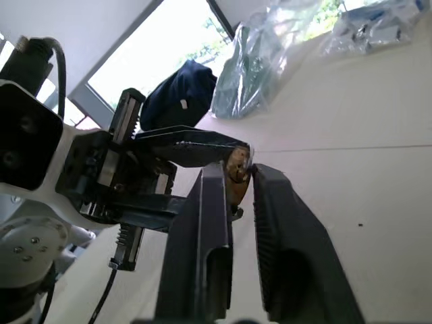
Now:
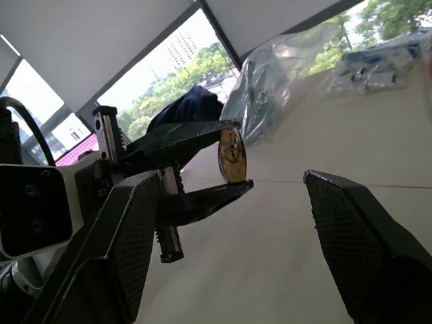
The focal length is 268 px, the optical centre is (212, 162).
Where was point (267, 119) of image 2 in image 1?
[263, 88]
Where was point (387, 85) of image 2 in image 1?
[391, 42]
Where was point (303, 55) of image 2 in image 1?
[300, 15]
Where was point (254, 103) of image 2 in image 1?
[249, 71]
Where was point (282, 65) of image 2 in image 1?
[278, 30]
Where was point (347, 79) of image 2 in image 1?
[347, 39]
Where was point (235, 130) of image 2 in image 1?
moved
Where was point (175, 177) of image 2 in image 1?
moved
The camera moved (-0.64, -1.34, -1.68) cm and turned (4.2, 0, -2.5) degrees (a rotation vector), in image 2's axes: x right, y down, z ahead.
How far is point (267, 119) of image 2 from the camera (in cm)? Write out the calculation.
Match in image 1: (263, 88)
Lens distortion: small
With the camera's turn undone = (263, 88) rotated by (-4.2, 0, 2.5) degrees = (265, 111)
Disparity in y = 111 - 119 = -8 px, too small to triangulate
Depth ≈ 49.8 cm
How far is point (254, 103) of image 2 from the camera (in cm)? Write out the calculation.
Match in image 1: (249, 71)
Lens distortion: small
With the camera's turn undone = (249, 71) rotated by (-4.2, 0, 2.5) degrees = (252, 94)
Disparity in y = 94 - 103 = -9 px, too small to triangulate
Depth ≈ 50.4 cm
